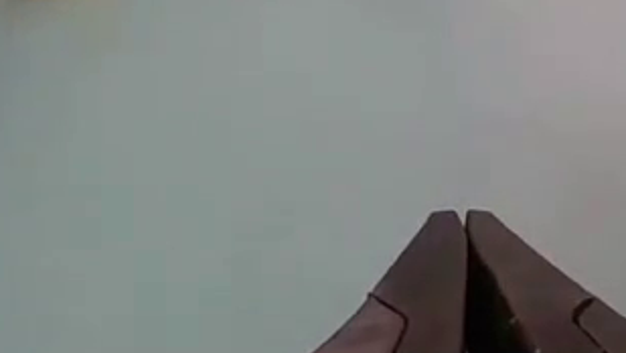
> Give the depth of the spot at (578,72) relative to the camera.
It's about 0.248 metres away.
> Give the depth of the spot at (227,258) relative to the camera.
It's about 0.254 metres away.
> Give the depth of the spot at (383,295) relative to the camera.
It's about 0.075 metres away.
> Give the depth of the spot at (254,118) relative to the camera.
It's about 0.310 metres away.
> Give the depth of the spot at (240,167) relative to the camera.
It's about 0.289 metres away.
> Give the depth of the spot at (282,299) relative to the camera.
It's about 0.229 metres away.
